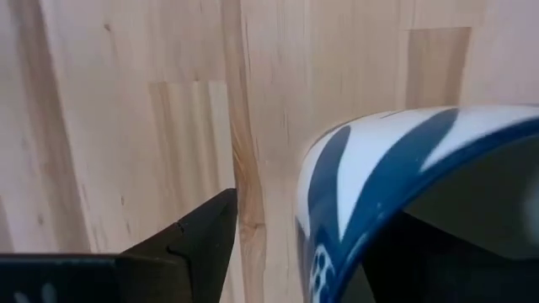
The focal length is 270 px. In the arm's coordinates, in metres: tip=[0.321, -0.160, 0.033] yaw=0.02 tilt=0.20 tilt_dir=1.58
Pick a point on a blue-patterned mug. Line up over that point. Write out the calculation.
Blue-patterned mug: pixel (407, 186)
Where the gripper would land: (296, 201)
Offset right in the picture: about 0.012 m
Offset up in the picture: about 0.023 m
Picture right, in the arm's axes = (cos(yaw), sin(yaw)) = (cos(0.02), sin(0.02)) = (1.000, 0.020)
Picture up, in the arm's axes = (-sin(yaw), cos(yaw)) = (-0.020, 1.000)
Move = offset right * picture right + offset up * picture up = 0.012 * (1.000, 0.020) + 0.023 * (-0.020, 1.000) = (0.012, 0.023) m
New position = tip + move = (0.321, -0.160) + (0.012, 0.023) = (0.333, -0.137) m
Distance to move = sqrt(0.012^2 + 0.023^2) = 0.026 m
Lined up before moving (within 0.02 m)? 0.026 >= 0.02, so no
